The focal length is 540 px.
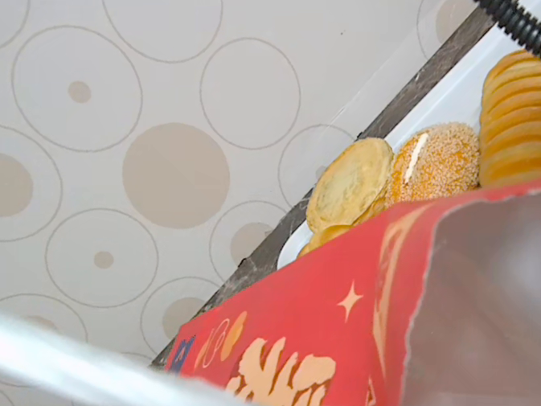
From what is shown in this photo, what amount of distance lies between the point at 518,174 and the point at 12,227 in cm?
47.8

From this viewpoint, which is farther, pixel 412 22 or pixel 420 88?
pixel 412 22

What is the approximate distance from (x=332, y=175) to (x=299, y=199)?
18.4 cm

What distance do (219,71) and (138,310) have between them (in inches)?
10.19

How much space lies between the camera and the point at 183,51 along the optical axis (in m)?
0.579

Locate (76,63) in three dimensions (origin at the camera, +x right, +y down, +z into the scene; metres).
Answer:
(-0.164, -0.112, 0.563)

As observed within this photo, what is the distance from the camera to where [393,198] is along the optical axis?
0.382 metres

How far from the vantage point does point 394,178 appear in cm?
38.3

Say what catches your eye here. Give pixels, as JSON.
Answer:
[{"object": "white cord handle", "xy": [130, 384]}]

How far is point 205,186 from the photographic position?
24.40 inches

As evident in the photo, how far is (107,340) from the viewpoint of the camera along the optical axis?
644 millimetres

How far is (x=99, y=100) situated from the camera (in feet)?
1.885

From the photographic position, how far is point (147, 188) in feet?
1.992

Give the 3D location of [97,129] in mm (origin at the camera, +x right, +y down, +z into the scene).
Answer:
(-155, -61, 582)

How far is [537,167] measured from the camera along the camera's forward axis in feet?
1.055

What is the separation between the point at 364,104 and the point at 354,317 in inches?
21.06
